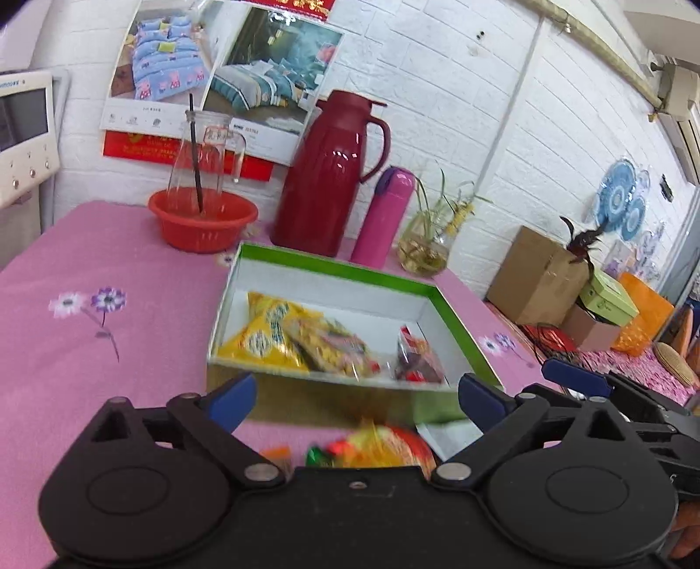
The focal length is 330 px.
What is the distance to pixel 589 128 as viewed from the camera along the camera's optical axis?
71.3cm

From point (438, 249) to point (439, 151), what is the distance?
227mm

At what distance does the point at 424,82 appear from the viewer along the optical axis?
56.2 centimetres

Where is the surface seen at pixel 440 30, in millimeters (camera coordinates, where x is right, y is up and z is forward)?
(173, 565, 495)

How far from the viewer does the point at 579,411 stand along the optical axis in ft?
0.249

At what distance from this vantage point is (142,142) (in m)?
0.460

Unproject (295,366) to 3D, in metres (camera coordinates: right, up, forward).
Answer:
(-0.058, -0.062, 0.292)

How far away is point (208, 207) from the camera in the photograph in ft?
1.609

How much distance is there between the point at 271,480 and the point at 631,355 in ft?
5.102

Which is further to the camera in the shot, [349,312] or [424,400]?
[349,312]

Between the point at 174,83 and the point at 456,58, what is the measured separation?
0.568m

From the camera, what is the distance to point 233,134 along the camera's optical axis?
0.442 metres

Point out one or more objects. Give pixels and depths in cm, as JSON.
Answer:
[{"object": "pink flowered tablecloth", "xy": [88, 307], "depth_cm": 27.6}, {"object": "shallow green-rimmed box", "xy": [337, 263], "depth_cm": 42.1}, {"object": "red basin", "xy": [202, 223], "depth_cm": 40.5}]

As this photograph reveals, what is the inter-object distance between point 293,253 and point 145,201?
1.298 ft

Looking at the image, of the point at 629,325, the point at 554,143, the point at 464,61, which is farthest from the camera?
the point at 629,325

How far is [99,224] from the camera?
42.3 centimetres

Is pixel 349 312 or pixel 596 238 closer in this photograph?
pixel 349 312

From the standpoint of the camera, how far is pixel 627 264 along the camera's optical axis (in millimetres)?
1152
